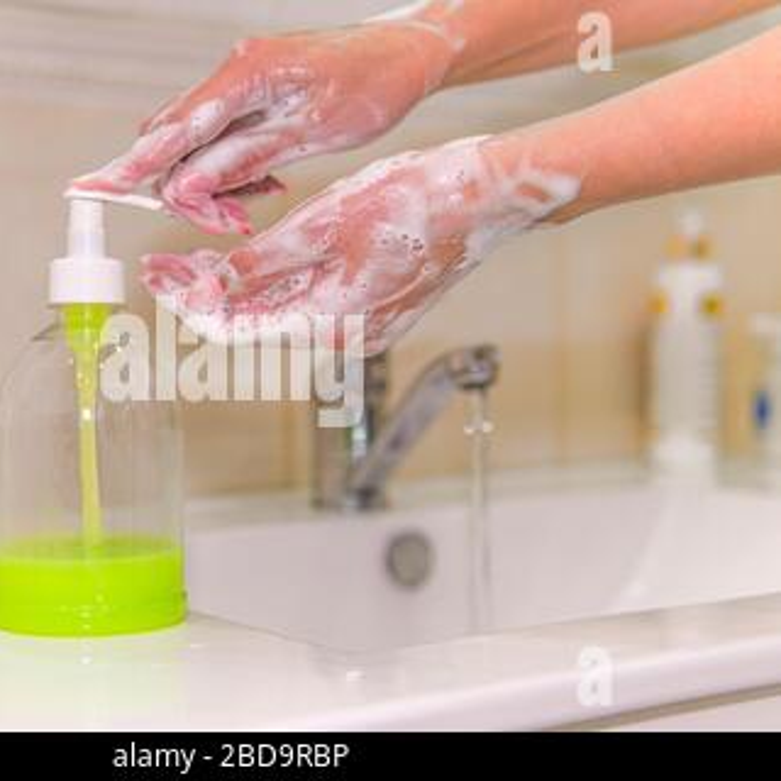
Prompt: Please tell me the depth of the soap dispenser bottle at (84, 469) as seen from the camera. Round it. Answer in a sentence.
Response: The distance from the camera to the soap dispenser bottle at (84, 469) is 106 cm.

Prompt: How far do you reckon the white pump nozzle at (86, 262) is from the soap dispenser bottle at (84, 469)? Round it. Answer in a sentence.
Response: The distance of the white pump nozzle at (86, 262) from the soap dispenser bottle at (84, 469) is about 10 cm.

